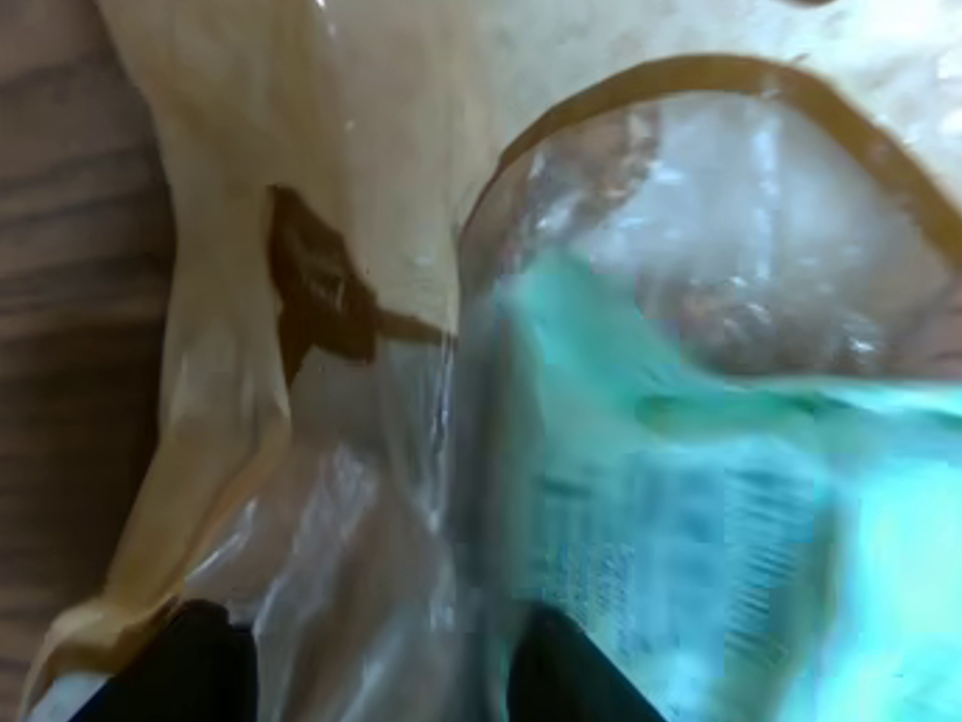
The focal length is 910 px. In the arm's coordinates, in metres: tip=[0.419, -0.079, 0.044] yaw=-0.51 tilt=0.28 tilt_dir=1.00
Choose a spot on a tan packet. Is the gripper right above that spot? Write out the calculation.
Tan packet: pixel (395, 138)
Going straight down, the gripper lands at: (359, 570)
Offset right in the image ~ 0.005 m
Offset up in the image ~ 0.054 m
Image right, in the arm's axes = (cos(yaw), sin(yaw)) = (cos(-0.51), sin(-0.51)) = (0.873, -0.488)
Image up, in the arm's axes = (-sin(yaw), cos(yaw)) = (0.488, 0.873)
Move = offset right * image right + offset up * image up = 0.005 * (0.873, -0.488) + 0.054 * (0.488, 0.873) = (0.031, 0.045) m
New position = tip + move = (0.419, -0.079) + (0.031, 0.045) = (0.450, -0.034) m
Distance to move = sqrt(0.031**2 + 0.045**2) = 0.055 m
Lined up (within 0.02 m)? 0.055 >= 0.02, so no
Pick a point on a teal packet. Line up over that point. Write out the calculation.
Teal packet: pixel (815, 558)
Going straight down, the gripper lands at: (359, 570)
Offset right in the image ~ 0.044 m
Offset up in the image ~ 0.014 m
Image right, in the arm's axes = (cos(yaw), sin(yaw)) = (cos(-0.51), sin(-0.51)) = (0.873, -0.488)
Image up, in the arm's axes = (-sin(yaw), cos(yaw)) = (0.488, 0.873)
Move = offset right * image right + offset up * image up = 0.044 * (0.873, -0.488) + 0.014 * (0.488, 0.873) = (0.045, -0.009) m
New position = tip + move = (0.419, -0.079) + (0.045, -0.009) = (0.464, -0.088) m
Distance to move = sqrt(0.045**2 + (-0.009)**2) = 0.046 m
Lined up to begin with (within 0.02 m)? 0.046 >= 0.02, so no
